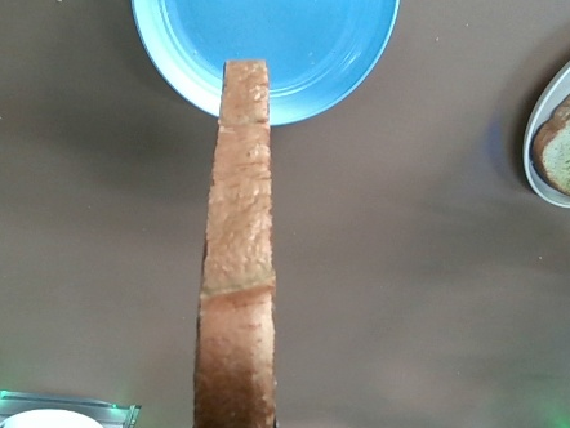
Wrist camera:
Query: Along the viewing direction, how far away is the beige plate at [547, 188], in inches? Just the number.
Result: 20.6
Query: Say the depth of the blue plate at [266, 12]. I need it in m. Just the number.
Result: 0.392
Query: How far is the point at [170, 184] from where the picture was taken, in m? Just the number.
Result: 0.468
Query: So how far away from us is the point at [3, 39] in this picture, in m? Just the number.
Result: 0.372
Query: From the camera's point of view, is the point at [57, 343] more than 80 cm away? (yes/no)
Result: No.
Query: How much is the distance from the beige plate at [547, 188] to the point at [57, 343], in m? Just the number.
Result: 0.562
